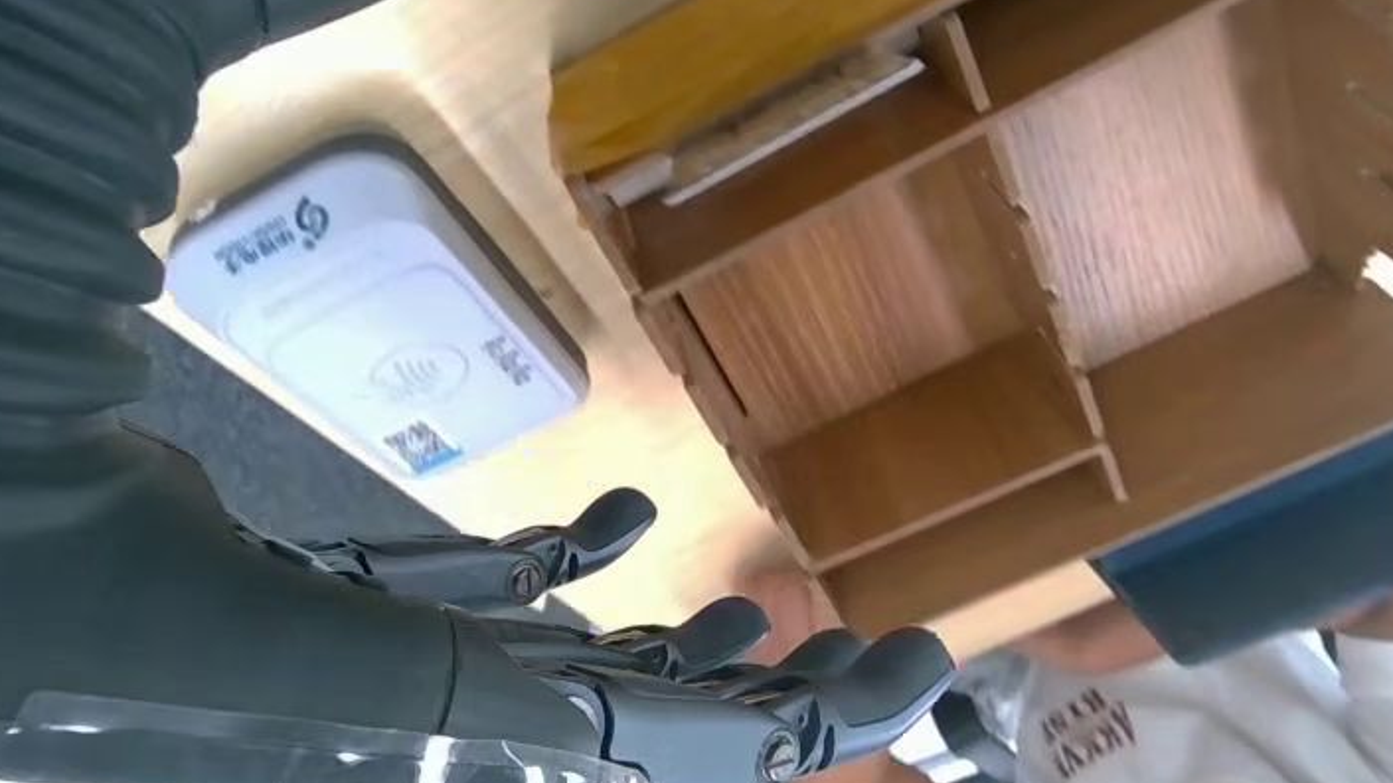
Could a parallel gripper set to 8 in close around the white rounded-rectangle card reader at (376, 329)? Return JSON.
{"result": true}
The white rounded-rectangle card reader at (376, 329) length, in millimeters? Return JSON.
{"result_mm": 128}
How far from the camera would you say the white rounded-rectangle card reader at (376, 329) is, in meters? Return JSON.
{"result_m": 0.287}
